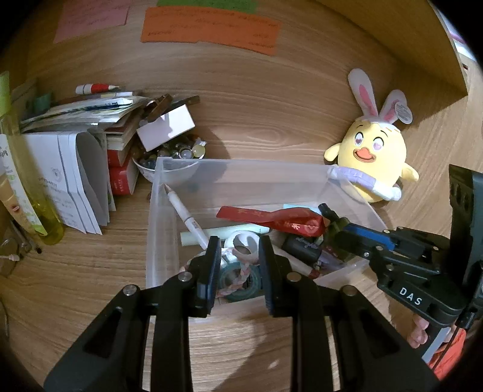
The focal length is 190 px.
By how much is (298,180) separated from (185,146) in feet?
0.561

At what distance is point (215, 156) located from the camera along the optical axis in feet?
1.111

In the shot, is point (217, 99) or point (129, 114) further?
point (217, 99)

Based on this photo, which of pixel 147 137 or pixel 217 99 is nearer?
pixel 147 137

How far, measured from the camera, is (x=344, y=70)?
267 mm

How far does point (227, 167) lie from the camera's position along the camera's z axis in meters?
0.217

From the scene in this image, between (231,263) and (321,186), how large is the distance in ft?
0.683

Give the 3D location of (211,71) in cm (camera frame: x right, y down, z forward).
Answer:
(-4.6, -19.0, 23.8)

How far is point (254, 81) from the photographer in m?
0.263

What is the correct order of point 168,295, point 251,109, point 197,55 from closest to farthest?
point 168,295 < point 197,55 < point 251,109

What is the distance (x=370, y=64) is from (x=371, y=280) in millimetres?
423

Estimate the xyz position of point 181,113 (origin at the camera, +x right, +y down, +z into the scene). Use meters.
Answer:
(-0.075, -0.103, 0.209)

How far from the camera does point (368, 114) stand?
0.303 meters

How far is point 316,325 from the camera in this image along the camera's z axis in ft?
0.160

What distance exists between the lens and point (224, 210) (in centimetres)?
23.4

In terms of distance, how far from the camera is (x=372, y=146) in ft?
0.899

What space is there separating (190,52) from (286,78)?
6.61 inches
